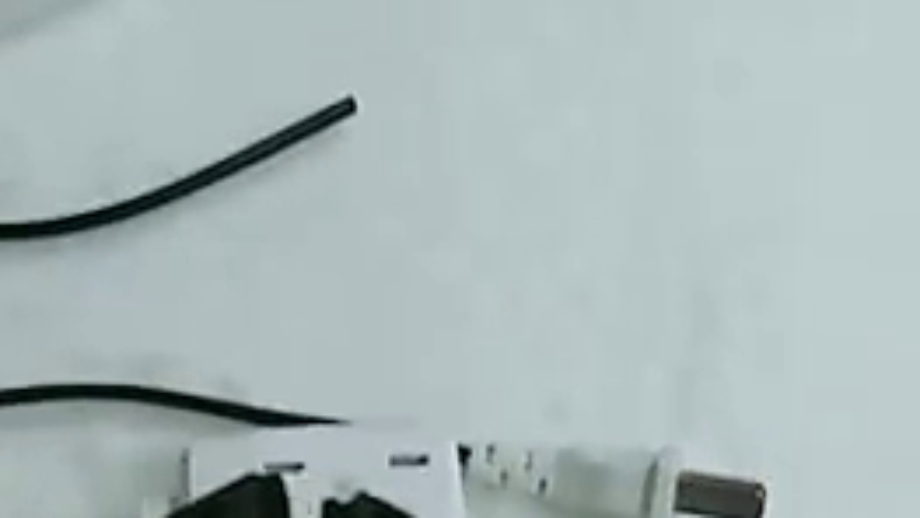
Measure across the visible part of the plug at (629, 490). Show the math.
Real size ≈ 4.7 cm
Endpoints: (504, 487), (763, 494)
Size in pixels = sqrt((763 - 504)^2 + (494 - 487)^2) = 259 px
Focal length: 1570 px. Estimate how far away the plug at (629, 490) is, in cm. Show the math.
Distance from the camera = focal length * real size / size in pixels = 1570 * 4.7 / 259 = 28.5 cm
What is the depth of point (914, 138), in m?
0.340
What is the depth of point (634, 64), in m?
0.345
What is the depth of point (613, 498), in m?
0.293
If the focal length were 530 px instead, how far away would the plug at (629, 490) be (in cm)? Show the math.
Distance from the camera = focal length * real size / size in pixels = 530 * 4.7 / 259 = 9.6 cm
